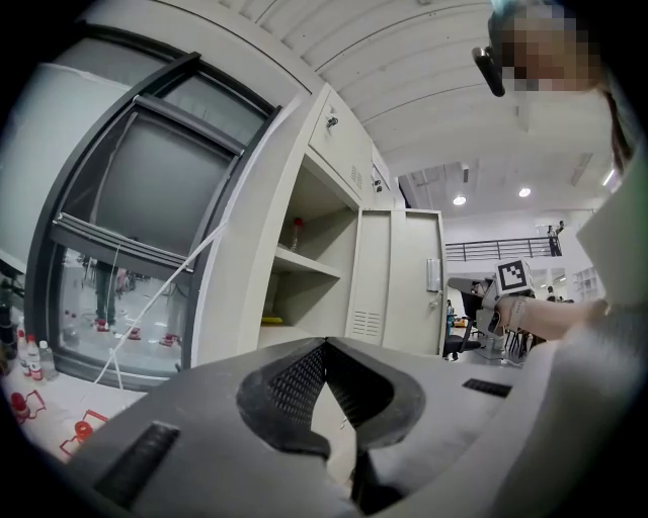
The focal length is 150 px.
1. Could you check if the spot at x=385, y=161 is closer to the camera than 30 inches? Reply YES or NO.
NO
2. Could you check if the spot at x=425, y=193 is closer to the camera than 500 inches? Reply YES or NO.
YES
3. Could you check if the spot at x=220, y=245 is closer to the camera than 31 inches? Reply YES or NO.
YES
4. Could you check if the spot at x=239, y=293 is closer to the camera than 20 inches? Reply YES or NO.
YES
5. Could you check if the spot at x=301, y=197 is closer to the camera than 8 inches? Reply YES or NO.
NO
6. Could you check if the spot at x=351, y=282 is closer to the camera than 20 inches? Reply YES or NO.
YES
